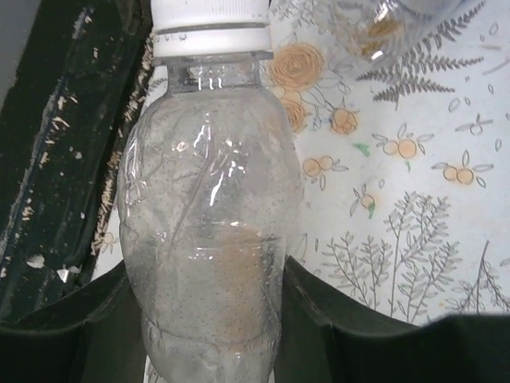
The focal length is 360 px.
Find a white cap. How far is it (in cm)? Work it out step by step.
Pixel: (187, 5)
Opposite edges: (153, 17), (267, 12)
Span in pixels = sqrt((267 - 153)^2 + (17 - 12)^2) = 114 px
Actual span ≈ 2.8 cm
Depth = focal length * actual span / span in pixels = 360 * 2.8 / 114 = 8.8 cm
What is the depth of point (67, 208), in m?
0.293
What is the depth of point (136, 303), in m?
0.103
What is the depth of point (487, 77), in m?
0.230
